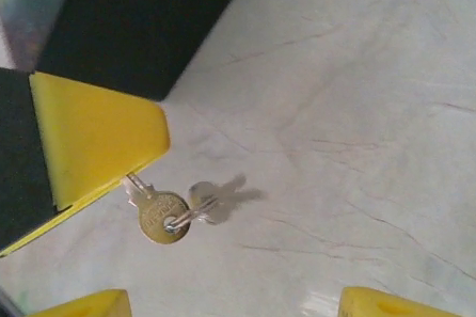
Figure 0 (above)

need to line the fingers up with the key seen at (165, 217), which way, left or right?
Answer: left
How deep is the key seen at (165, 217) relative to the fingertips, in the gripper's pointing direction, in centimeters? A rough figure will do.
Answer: 4
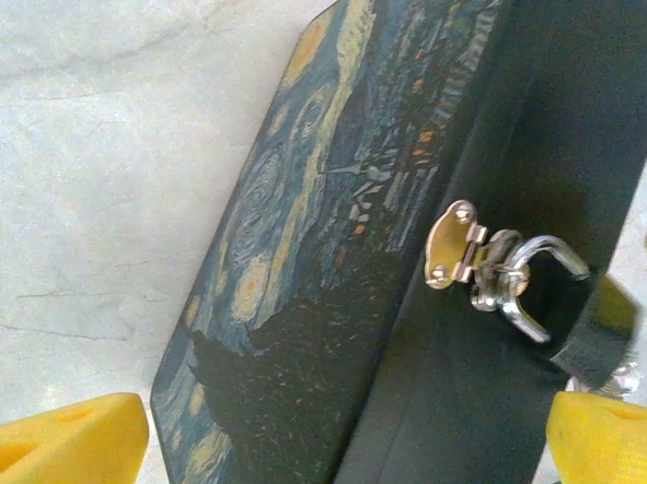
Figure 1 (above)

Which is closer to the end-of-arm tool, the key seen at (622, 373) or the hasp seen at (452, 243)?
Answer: hasp
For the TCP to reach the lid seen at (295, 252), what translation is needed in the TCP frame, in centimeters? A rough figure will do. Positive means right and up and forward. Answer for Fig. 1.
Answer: [-2, 0, 7]
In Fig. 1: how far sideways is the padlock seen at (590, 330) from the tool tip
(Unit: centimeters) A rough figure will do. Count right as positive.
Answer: 7
